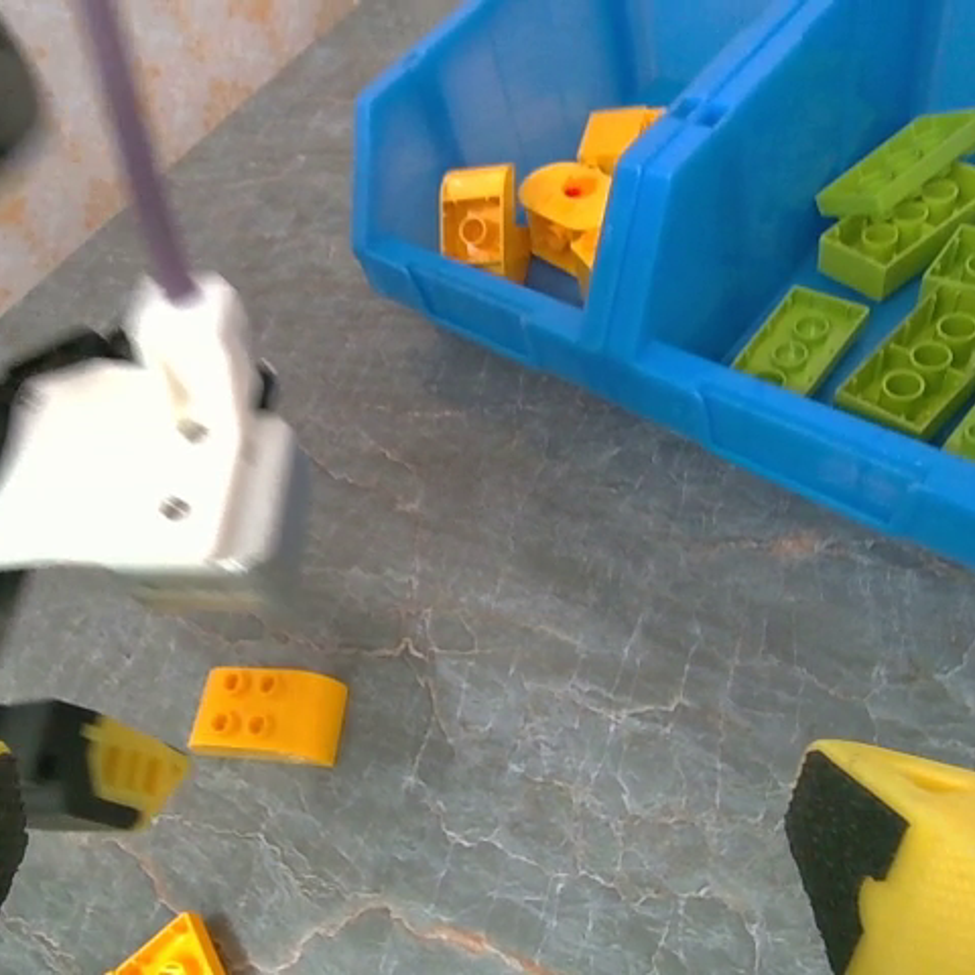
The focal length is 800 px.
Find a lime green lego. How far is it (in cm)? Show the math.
Location: (943, 354)
Opposite edges: (898, 327), (969, 394)
Size in the image = √((969 - 898)² + (394 - 327)²) = 98 px
True size ≈ 3.5 cm
Depth = focal length · true size / size in the image = 800 · 3.5 / 98 = 28.6 cm
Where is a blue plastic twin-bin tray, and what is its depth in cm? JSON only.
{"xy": [781, 92], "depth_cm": 27.4}
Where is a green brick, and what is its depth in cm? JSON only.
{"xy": [929, 143], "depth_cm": 32.6}
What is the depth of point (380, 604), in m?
0.337
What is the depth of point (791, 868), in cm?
23.7
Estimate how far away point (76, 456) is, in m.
0.188
